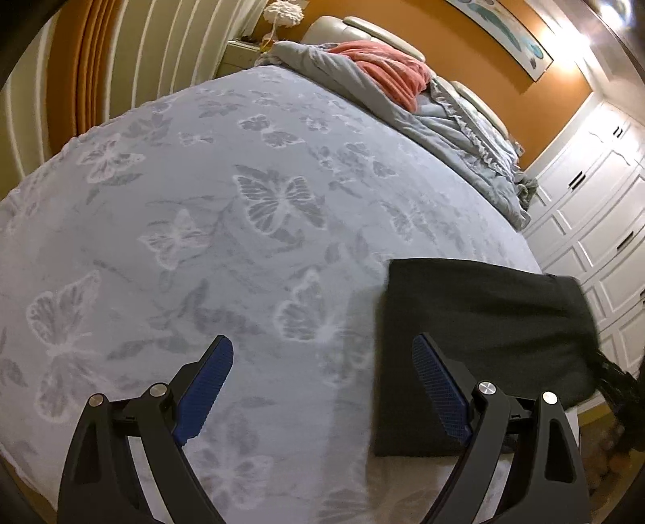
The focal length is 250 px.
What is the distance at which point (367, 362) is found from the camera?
248 mm

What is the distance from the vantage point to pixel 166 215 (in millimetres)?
231

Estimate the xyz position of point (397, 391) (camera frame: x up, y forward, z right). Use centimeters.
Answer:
(-12.0, 22.0, 7.4)

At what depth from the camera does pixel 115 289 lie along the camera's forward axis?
0.546ft

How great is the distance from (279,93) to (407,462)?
0.852 metres

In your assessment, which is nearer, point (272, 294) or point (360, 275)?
point (272, 294)

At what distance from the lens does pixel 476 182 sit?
41.08 inches

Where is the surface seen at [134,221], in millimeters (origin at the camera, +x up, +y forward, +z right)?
(52, 208, -202)

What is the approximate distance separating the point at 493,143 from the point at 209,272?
172.8cm

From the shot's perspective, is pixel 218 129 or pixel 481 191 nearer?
pixel 218 129

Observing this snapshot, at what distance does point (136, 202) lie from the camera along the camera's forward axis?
219 millimetres

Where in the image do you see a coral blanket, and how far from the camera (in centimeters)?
[387,69], 87.2 centimeters

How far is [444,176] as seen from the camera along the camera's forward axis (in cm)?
83.9

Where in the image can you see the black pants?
(480, 335)

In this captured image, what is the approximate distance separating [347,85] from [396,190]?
693 millimetres

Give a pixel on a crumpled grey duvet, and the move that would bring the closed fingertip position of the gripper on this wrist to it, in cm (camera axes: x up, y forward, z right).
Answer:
[423,105], offset (92.7, 92.7, 54.8)

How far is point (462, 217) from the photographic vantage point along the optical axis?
661 mm

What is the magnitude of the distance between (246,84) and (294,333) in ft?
2.287

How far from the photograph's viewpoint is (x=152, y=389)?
64mm

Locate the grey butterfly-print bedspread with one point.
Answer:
(226,210)

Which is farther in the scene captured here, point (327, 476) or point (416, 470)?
point (416, 470)
